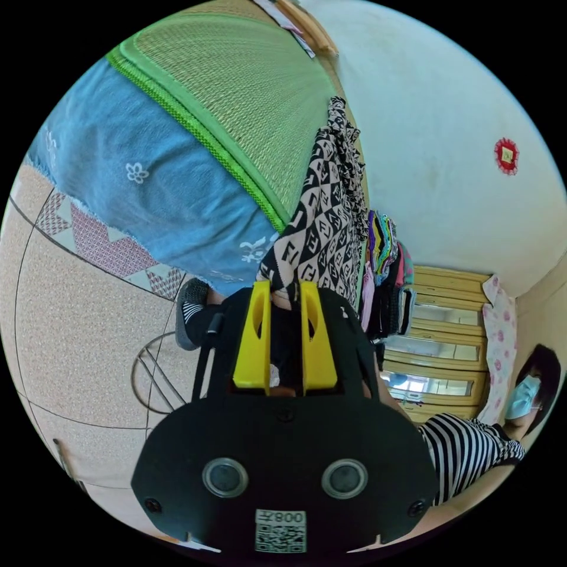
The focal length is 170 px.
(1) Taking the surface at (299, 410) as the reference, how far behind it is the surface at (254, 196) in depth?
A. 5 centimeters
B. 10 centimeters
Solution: B
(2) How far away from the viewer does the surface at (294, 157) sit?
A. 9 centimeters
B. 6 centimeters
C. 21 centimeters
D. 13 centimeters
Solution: C
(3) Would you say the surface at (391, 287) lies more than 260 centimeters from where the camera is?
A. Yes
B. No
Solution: B
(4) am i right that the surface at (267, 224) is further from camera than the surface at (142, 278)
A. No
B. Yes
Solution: A
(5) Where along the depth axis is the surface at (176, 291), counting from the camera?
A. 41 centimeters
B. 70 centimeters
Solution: B
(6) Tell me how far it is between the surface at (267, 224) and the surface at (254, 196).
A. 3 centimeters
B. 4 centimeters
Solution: B
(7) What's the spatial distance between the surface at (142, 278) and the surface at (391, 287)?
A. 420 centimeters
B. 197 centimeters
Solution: B
